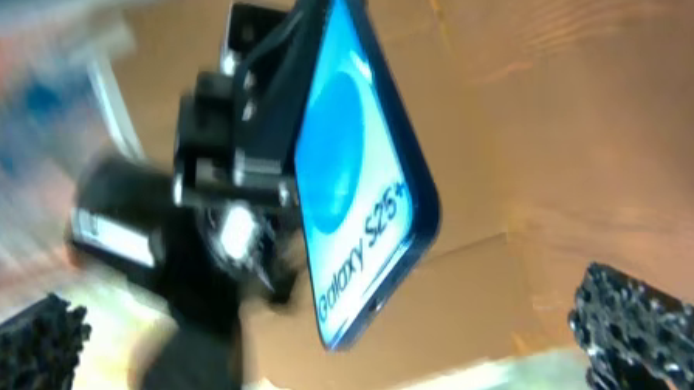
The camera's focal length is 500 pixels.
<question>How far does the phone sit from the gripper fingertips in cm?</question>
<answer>5.6</answer>
